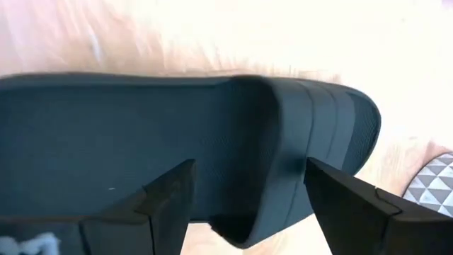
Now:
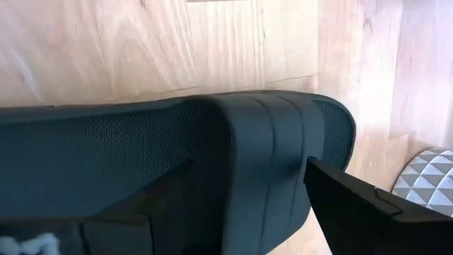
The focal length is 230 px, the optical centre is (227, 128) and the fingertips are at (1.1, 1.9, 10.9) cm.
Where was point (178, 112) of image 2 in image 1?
[224, 90]
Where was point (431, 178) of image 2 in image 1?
[448, 181]
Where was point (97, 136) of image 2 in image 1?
[152, 104]
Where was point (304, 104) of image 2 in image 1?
[341, 96]
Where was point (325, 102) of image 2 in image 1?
[358, 96]
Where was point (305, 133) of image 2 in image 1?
[337, 125]
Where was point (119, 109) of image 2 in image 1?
[173, 82]
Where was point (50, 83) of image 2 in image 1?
[113, 54]
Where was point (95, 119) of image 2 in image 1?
[152, 88]
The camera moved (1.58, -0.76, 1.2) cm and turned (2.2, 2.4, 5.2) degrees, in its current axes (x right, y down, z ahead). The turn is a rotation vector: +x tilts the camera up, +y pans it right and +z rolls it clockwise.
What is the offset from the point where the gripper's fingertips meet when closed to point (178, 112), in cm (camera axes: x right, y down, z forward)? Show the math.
In image 1: (224, 90)
Lens distortion: small
Corrected for the turn = (224, 90) rotated by (-2.2, -2.4, -5.2) degrees = (211, 100)
Disparity in x = 211 − 178 = 33 px
Pixels from centre = 211 − 227 = -16 px
Depth = (focal length × move right − pixels from centre × move ahead) / disparity = (230 × 1.58 − (-16) × 1.2) / 33 = (363.4 − (-19.2)) / 33 = 382.6 / 33 = 11.6 cm
Right of the camera = (x − centre x) × depth / focal length = (178 − 227) × 11.6 / 230 = -2.5 cm
Down from the camera = (y − centre y) × depth / focal length = (112 − 128) × 11.6 / 230 = -0.8 cm
From the fingertips = (right, down, depth) − fingertips = (-2.5, -0.8, 11.6) − (1.1, 1.9, 10.9) = (-3.6, -2.7, 0.7) cm
Is that point where the fingertips would close? no
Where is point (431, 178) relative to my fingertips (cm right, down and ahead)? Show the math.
In image 1: (448, 181)
Lens distortion: small
Corrected for the turn = (448, 181) rotated by (-2.2, -2.4, -5.2) degrees = (436, 169)
Disparity in y = 169 − 178 = -9 px, too small to triangulate
Estimated depth ≈ 22.5 cm
Right of the camera ≈ 20.3 cm
Down from the camera ≈ 5.0 cm
From the fingertips = (right, down, depth) − fingertips = (20.3, 5.0, 22.5) − (1.1, 1.9, 10.9) = (19.2, 3.1, 11.6) cm
Is that point where the fingertips would close? no
